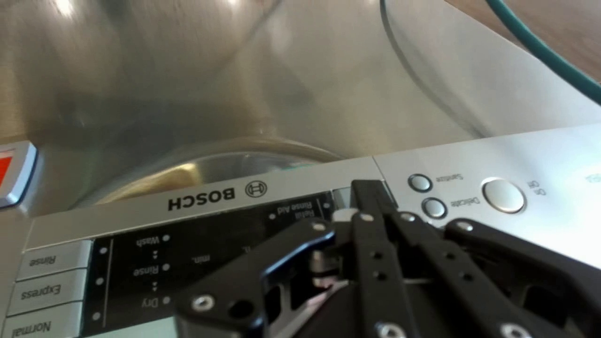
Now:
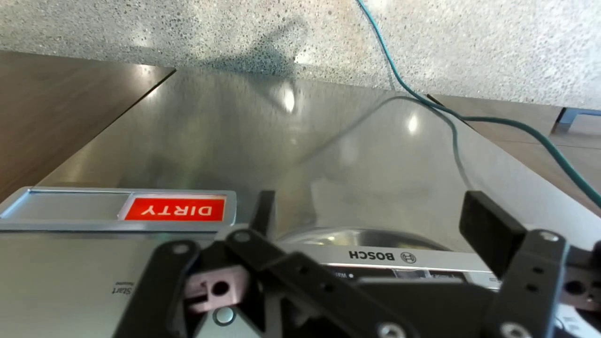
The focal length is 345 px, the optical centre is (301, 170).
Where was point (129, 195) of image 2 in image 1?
out of view
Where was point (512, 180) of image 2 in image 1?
[441, 34]
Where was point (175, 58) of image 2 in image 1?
out of view
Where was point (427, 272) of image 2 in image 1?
[280, 205]
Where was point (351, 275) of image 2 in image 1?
[166, 237]
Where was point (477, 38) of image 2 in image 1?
out of view
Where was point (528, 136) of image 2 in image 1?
out of view
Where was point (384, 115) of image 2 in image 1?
out of view
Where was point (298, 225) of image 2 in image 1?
[127, 167]
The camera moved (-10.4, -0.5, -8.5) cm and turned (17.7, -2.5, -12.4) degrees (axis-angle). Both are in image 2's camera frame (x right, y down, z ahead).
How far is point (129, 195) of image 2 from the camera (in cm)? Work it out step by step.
In image 1: out of view, so can't triangulate
Depth by eye: about 30.0 cm
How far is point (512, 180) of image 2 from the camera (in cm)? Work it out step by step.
In image 1: (441, 34)
Lens distortion: small
Without the rotation = (441, 34) rotated by (-17.7, 2.5, 12.4) degrees = (464, 178)
Shift in x = 464 - 512 = -48 px
Pixels from centre = 464 - 301 = 163 px
Depth = (focal length * move right - pixels from centre * move ahead) / shift = (345 * (-10.4) - 163 * (-8.5)) / (-48) = (-3588 - (-1385.5)) / (-48) = -2202.5 / (-48) = 45.9 cm
